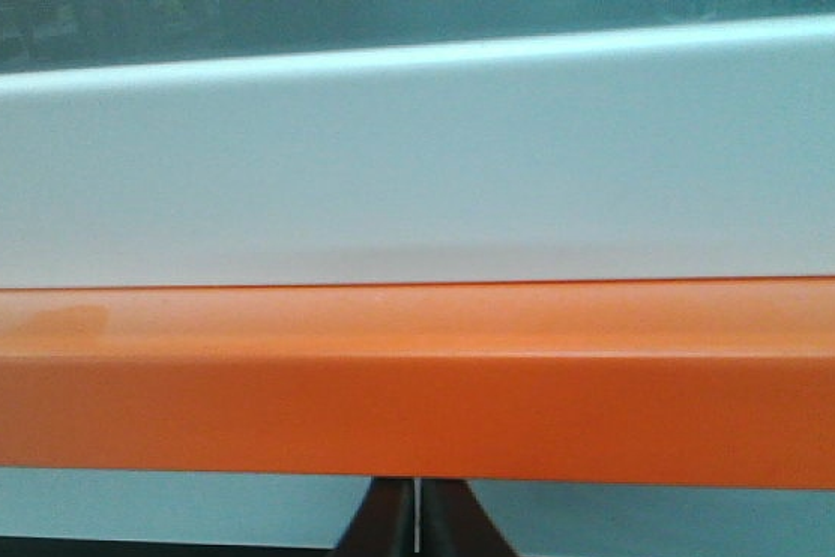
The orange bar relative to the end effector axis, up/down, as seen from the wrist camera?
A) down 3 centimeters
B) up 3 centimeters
B
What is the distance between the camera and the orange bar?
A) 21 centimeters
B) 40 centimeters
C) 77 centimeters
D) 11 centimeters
D
